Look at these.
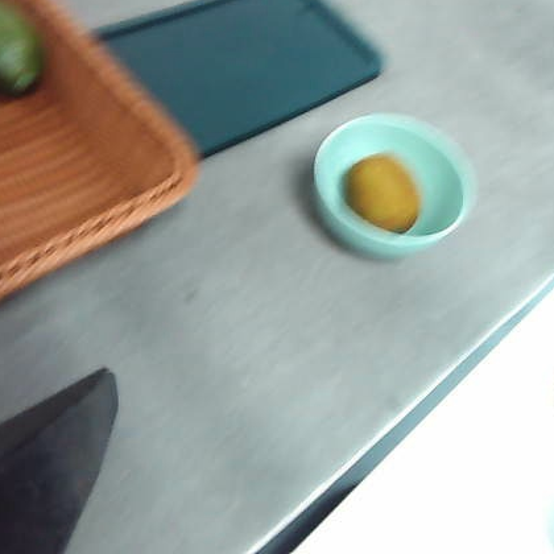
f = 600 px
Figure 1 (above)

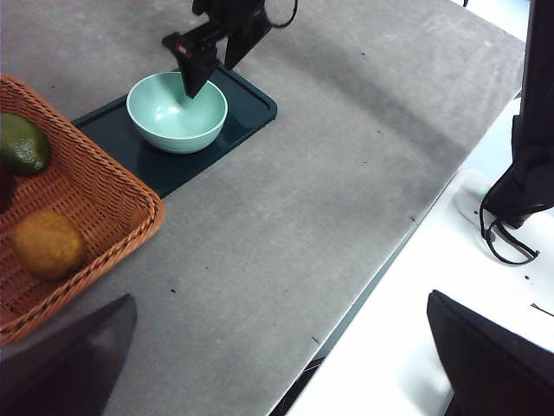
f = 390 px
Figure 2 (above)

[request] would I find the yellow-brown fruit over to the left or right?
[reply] Left.
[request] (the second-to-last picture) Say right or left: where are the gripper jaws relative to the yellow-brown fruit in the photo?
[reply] Left.
